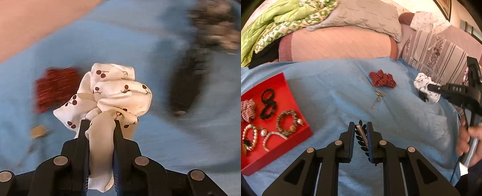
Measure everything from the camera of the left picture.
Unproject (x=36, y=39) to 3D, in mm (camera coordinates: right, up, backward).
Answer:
(-242, 167, -470)

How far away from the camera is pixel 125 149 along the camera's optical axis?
92mm

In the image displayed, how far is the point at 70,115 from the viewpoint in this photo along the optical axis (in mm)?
132

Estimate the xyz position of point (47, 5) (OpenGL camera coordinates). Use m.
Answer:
(-0.199, 0.255, -0.426)

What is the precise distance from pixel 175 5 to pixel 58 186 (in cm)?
39.4

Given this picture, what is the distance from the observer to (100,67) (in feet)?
0.481

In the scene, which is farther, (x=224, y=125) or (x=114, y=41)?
(x=114, y=41)

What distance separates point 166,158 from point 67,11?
1.480 feet

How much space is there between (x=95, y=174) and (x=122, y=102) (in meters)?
0.054

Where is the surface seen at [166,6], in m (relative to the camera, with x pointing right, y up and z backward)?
(0.106, 0.195, -0.353)

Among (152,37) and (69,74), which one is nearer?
(69,74)

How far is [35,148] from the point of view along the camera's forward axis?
0.243 meters

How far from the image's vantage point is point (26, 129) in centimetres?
27.0

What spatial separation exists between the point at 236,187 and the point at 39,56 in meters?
0.440

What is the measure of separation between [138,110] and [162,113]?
0.096 metres

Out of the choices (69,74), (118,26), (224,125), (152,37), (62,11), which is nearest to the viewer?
(224,125)

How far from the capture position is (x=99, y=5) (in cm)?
46.1

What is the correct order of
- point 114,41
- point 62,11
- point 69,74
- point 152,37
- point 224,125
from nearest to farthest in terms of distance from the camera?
point 224,125, point 69,74, point 152,37, point 114,41, point 62,11

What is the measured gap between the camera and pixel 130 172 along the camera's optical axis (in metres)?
0.079

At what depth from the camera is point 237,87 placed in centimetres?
20.8

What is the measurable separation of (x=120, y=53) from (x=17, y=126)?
22.1cm

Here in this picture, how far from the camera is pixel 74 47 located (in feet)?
1.202
